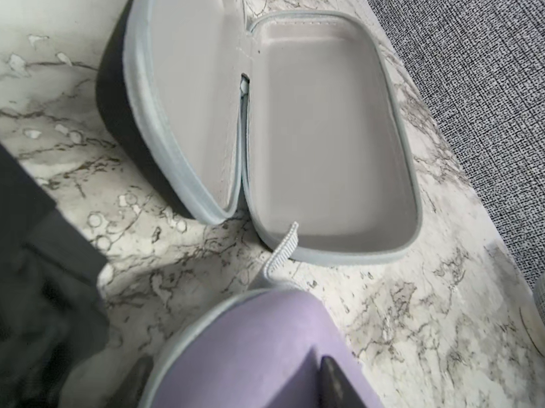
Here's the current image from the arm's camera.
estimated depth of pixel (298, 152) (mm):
186
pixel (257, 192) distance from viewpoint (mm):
165
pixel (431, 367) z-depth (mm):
223
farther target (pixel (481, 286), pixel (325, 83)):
pixel (481, 286)
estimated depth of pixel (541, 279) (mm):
388
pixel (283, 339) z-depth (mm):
88
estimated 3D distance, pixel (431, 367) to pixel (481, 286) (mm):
155
